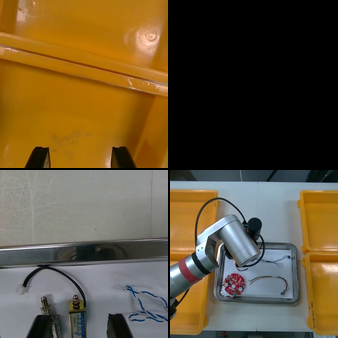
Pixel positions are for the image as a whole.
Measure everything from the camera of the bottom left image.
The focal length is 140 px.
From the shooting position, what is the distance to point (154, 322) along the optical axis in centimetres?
13.3

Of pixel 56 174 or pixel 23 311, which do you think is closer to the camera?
pixel 56 174

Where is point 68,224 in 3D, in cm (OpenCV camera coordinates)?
(-1.3, -2.5, 11.3)

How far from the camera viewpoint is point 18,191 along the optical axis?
4.22 inches

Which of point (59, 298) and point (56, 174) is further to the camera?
point (59, 298)

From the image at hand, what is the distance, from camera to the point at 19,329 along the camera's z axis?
0.132m

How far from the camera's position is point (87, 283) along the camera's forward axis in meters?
0.123

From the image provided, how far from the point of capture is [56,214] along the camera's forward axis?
0.111 meters

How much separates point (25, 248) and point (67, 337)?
0.101 metres

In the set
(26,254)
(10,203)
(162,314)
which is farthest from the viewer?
(162,314)

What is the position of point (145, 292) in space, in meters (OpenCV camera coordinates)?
(0.056, 0.035, 0.126)

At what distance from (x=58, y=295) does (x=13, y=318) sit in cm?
5.1

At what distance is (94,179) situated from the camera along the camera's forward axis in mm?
106

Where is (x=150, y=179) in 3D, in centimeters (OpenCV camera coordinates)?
(5.1, -5.7, 10.7)

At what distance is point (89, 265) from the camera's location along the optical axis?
0.120m

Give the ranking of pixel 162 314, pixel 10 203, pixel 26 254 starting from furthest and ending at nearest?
pixel 162 314, pixel 10 203, pixel 26 254

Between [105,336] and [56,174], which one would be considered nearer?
[56,174]

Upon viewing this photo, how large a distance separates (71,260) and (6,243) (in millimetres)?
66

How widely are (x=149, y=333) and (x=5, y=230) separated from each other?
0.540 feet

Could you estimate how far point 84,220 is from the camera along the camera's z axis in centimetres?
11.3

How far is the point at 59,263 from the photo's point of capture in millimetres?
91
